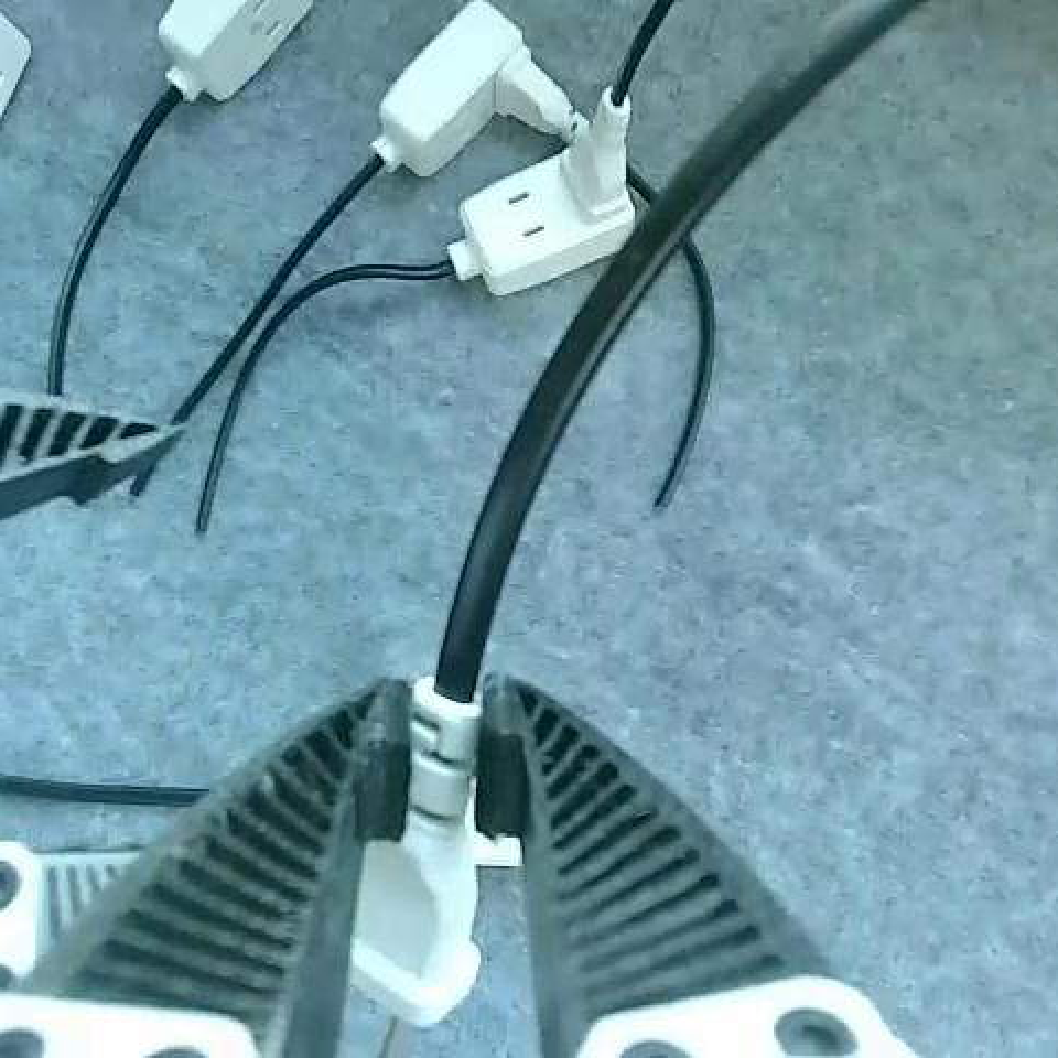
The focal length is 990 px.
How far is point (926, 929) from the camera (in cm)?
27.6
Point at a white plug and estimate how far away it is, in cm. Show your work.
Position in the image: (474, 71)
Edge pixels: (386, 166), (532, 60)
Size in the image = sqrt((532 - 386)^2 + (166 - 60)^2) = 180 px
Actual size: about 5.5 cm
Distance from the camera = focal length * actual size / size in the image = 990 * 5.5 / 180 = 30.2 cm
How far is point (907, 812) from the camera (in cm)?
28.2
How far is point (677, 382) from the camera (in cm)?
30.9
